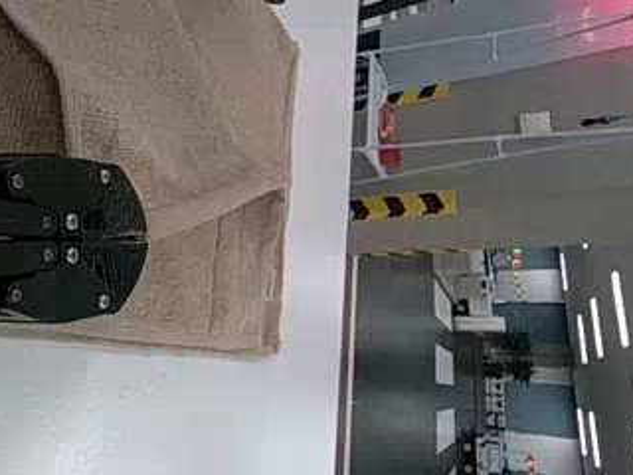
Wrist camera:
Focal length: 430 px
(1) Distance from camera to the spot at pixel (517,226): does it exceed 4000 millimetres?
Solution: No.
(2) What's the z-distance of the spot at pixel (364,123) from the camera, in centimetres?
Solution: 240.4 centimetres.
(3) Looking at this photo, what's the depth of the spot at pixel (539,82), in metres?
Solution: 2.108 metres.
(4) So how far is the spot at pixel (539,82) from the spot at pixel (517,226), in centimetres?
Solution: 71.9 centimetres.
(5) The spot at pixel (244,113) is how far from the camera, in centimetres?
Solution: 36.8 centimetres.
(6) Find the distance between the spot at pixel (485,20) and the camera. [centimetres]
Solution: 235.9 centimetres.
